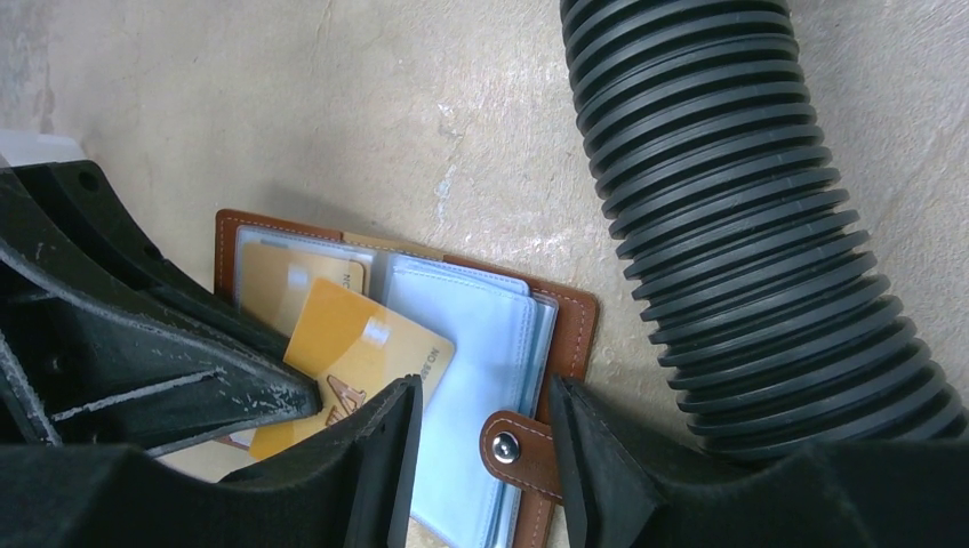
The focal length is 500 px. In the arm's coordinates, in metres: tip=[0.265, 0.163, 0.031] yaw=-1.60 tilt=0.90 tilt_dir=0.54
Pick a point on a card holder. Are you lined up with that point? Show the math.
Card holder: at (567, 311)
Going straight down, the gripper lands at: (508, 360)
Offset right in the image ≈ 0.018 m
Offset up in the image ≈ 0.017 m
Image right, in the arm's axes = (cos(yaw), sin(yaw)) = (cos(-1.60), sin(-1.60)) = (-0.029, -1.000)
Image up, in the arm's axes = (-sin(yaw), cos(yaw)) = (1.000, -0.029)
Move = offset right × image right + offset up × image up = 0.018 × (-0.029, -1.000) + 0.017 × (1.000, -0.029) = (0.016, -0.018) m
Target = tip + move = (0.265, 0.163) + (0.016, -0.018) = (0.281, 0.145) m
Distance to move = √(0.016² + (-0.018)²) = 0.024 m
Lined up (within 0.02 m)? 0.024 ≥ 0.02, so no
